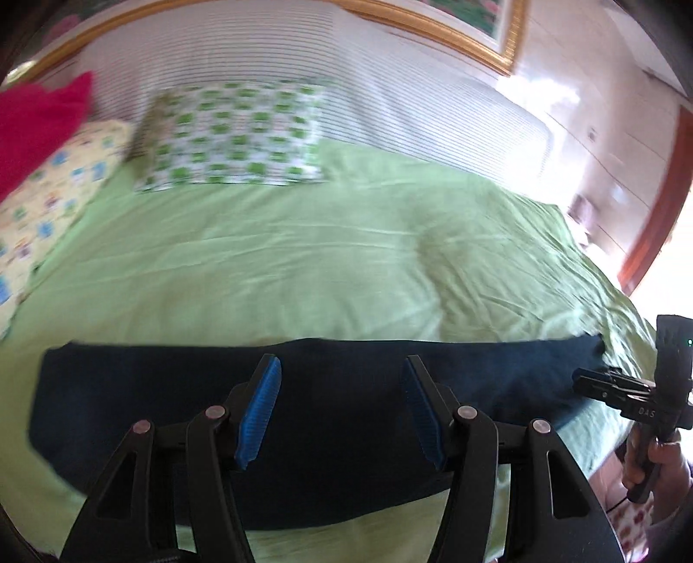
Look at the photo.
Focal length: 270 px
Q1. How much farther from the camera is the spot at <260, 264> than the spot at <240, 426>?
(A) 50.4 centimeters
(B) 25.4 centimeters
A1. (B)

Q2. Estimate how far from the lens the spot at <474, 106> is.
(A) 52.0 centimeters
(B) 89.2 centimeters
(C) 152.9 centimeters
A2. (A)

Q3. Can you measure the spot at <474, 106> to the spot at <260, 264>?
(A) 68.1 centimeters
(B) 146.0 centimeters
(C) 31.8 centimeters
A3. (A)

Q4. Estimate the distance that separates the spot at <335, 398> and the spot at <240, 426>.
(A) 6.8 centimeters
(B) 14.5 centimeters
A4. (B)

